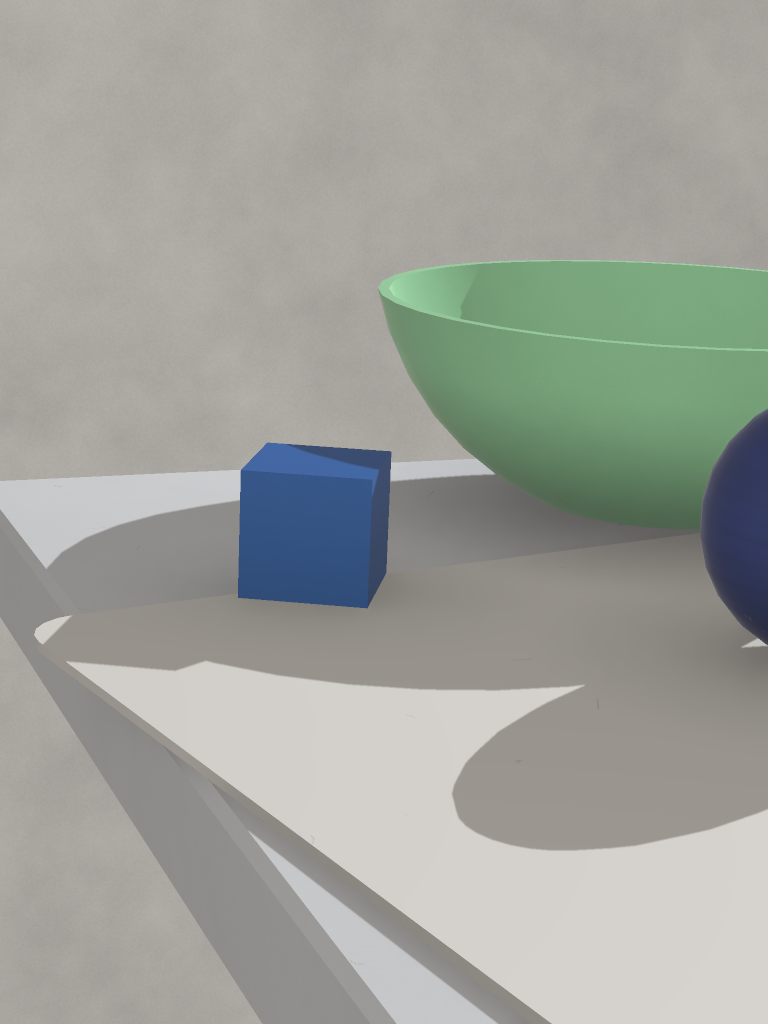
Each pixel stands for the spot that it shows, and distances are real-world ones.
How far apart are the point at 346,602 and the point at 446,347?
8.5 cm

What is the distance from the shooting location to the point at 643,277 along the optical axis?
617mm

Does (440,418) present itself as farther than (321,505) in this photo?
Yes

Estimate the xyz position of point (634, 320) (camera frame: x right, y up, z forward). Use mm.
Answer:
(76, 58, 616)

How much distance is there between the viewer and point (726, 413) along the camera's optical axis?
0.476 meters

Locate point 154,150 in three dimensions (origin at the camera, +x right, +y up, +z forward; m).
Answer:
(-0.088, 0.139, 0.780)

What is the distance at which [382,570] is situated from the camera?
1.526 ft

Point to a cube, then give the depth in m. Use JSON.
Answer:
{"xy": [314, 524], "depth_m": 0.442}

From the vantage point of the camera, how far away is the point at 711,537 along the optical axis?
0.410 m

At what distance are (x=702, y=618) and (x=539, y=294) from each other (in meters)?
0.186

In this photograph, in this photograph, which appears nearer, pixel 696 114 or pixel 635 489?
pixel 635 489

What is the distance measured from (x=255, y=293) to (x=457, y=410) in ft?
1.015

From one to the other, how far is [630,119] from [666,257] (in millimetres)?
62

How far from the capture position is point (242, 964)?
330mm

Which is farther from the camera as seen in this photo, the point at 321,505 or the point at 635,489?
the point at 635,489

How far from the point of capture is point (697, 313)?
2.016ft

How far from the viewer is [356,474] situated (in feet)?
1.449

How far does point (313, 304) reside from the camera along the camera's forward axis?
81.9cm
